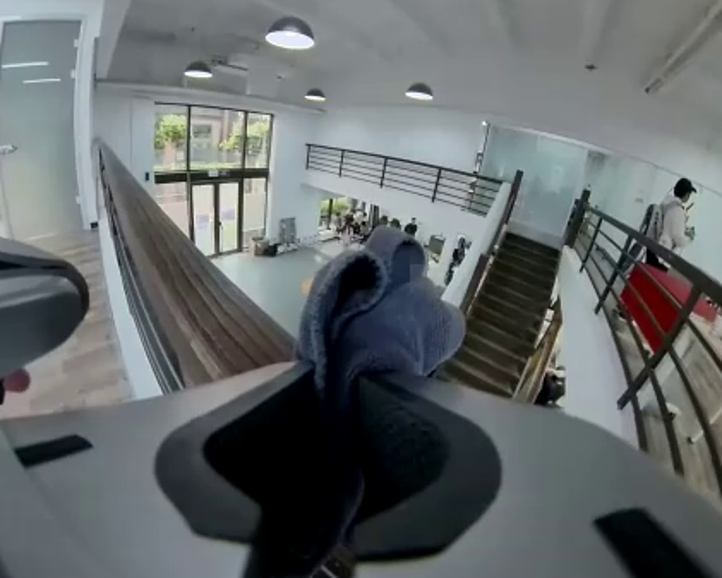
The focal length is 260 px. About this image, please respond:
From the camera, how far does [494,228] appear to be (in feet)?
13.892

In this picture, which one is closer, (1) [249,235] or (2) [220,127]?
(2) [220,127]

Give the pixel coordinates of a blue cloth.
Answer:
(371, 306)

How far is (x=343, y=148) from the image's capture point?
6905mm

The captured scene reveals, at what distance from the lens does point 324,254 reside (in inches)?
351.42

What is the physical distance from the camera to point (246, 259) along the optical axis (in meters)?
7.390

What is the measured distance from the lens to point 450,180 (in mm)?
5666

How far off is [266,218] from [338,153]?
10.262 ft

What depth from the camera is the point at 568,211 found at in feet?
17.717

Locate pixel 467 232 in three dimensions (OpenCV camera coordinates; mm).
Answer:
(2433, -1216, 5629)

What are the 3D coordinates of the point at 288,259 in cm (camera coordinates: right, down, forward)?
(-231.1, -90.5, 807.3)

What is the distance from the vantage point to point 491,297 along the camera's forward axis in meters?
4.506

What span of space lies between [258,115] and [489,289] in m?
7.371

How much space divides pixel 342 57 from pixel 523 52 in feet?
13.115

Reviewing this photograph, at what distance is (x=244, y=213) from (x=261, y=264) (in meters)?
1.715

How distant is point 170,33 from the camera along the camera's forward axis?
2.688 m

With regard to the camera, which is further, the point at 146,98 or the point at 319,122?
the point at 319,122

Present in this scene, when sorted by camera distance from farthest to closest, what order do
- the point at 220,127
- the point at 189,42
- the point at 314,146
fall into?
1. the point at 314,146
2. the point at 220,127
3. the point at 189,42
